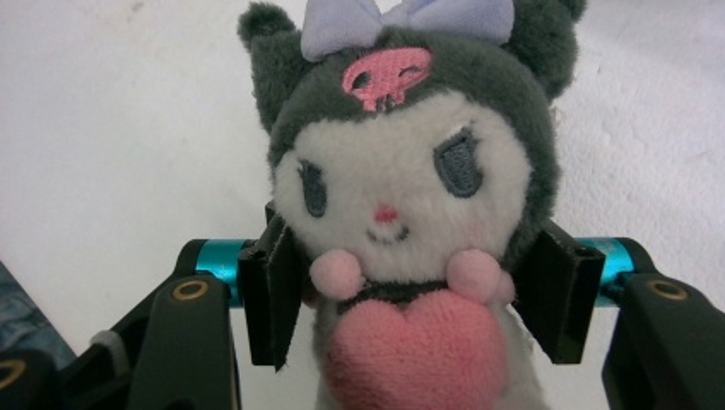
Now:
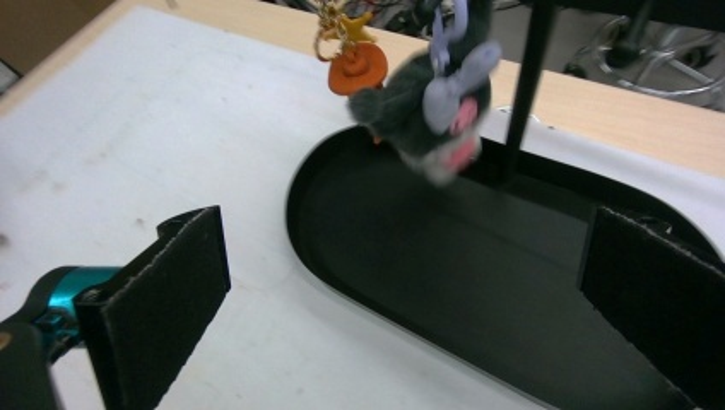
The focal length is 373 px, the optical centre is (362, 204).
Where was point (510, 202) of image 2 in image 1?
out of view
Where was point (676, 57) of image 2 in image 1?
out of view
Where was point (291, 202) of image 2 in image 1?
out of view
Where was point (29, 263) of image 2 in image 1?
out of view
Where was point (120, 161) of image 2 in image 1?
out of view
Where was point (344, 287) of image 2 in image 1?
out of view
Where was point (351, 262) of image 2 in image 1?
out of view
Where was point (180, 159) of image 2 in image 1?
out of view
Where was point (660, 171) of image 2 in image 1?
out of view
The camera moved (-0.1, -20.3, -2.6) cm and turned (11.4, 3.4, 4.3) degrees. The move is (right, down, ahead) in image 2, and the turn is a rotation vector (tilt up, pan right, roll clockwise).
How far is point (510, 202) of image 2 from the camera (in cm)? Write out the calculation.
Match in image 1: out of view, so can't triangulate
Estimated depth ≈ 28.7 cm
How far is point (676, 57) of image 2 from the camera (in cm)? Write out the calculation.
Match in image 1: out of view, so can't triangulate
Estimated depth ≈ 101.2 cm
